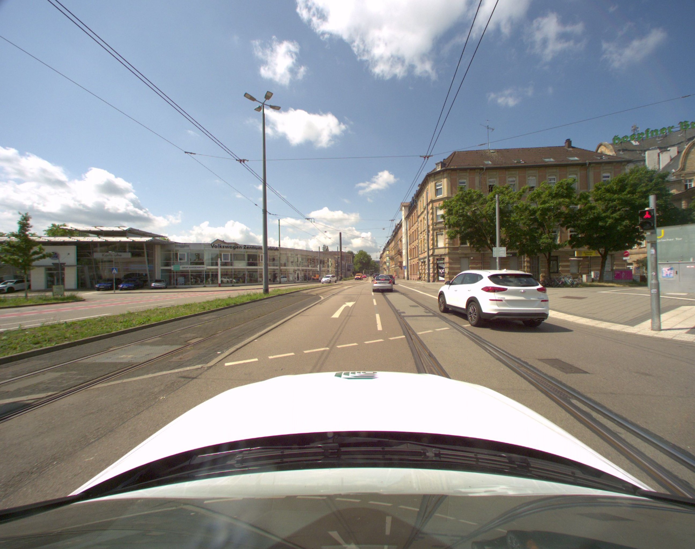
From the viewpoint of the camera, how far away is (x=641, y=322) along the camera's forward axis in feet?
25.5

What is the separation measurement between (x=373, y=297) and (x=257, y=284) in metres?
35.9

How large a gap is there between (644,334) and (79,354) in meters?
13.1

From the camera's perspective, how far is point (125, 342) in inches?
249

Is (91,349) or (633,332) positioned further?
(633,332)

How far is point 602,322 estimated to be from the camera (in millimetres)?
7896

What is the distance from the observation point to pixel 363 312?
10.7 metres

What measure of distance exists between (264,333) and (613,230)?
3398 cm

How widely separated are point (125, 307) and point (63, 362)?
13189mm

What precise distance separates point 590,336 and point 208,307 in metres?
14.0

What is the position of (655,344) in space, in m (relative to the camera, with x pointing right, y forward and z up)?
(6.53, 5.60, -1.51)

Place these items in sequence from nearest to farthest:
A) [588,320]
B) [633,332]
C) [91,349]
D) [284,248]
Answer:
[91,349], [633,332], [588,320], [284,248]

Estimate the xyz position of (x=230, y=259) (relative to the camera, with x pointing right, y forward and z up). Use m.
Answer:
(-21.16, 45.06, 2.23)

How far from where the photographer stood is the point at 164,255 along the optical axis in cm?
4313

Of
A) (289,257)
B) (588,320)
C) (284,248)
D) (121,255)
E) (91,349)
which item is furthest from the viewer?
(289,257)

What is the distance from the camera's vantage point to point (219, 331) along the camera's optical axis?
7560 mm

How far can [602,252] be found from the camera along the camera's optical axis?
91.8 feet

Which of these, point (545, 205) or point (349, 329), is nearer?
point (349, 329)

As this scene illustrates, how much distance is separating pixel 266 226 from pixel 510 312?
16767 mm

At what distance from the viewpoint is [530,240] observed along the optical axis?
28.5m

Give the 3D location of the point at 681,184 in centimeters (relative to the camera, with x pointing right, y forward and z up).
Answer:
(4784, 3780, 1275)

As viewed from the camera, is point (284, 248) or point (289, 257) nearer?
point (284, 248)

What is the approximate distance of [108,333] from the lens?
6710 mm
